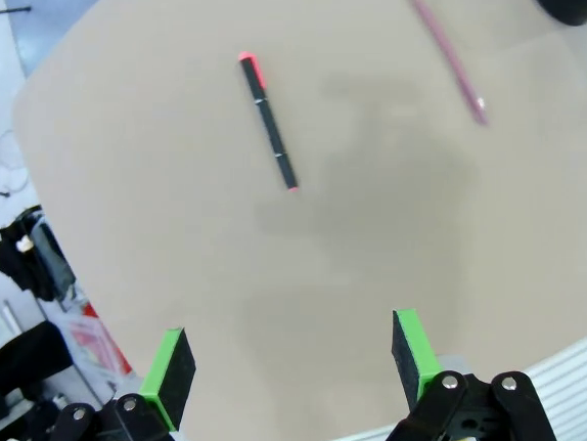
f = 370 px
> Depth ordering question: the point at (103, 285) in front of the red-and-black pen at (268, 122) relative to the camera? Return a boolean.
False
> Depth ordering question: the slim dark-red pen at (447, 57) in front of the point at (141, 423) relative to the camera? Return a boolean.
False
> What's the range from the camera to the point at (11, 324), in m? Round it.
1.90m
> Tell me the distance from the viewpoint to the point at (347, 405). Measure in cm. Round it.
39cm
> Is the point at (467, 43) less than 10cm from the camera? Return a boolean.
False
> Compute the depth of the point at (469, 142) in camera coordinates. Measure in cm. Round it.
30cm
